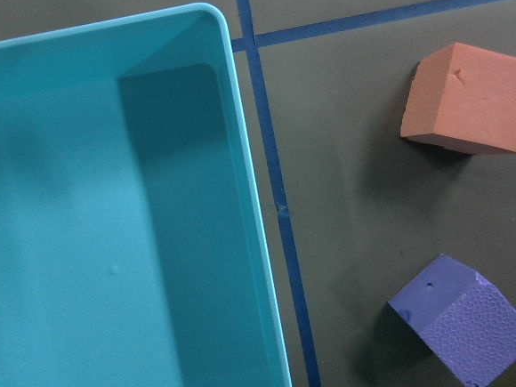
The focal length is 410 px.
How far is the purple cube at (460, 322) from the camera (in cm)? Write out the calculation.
Real size: about 6.0 cm
Edge pixels: (432, 349), (497, 289)
Size in the image = sqrt((497 - 432)^2 + (349 - 289)^2) = 88 px
Depth = focal length * real size / size in the image = 410 * 6.0 / 88 = 28.0 cm
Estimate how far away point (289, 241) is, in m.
0.34
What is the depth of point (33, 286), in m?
0.34
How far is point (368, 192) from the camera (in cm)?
33.2
